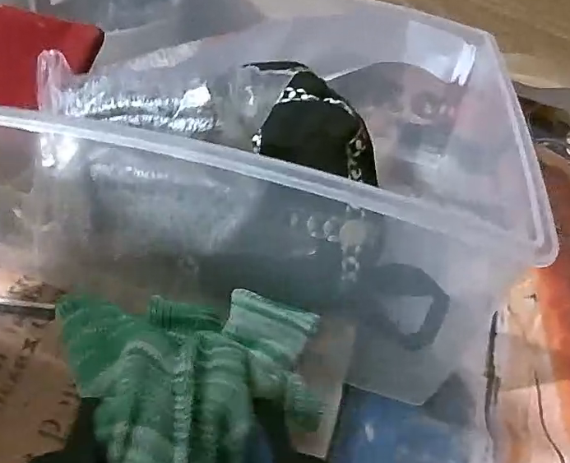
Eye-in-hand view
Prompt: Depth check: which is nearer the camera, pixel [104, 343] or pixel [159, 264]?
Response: pixel [104, 343]

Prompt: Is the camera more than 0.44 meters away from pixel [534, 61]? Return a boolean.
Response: False

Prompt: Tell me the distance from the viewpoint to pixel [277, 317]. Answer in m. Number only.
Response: 0.127

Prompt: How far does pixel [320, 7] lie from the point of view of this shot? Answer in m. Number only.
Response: 0.232

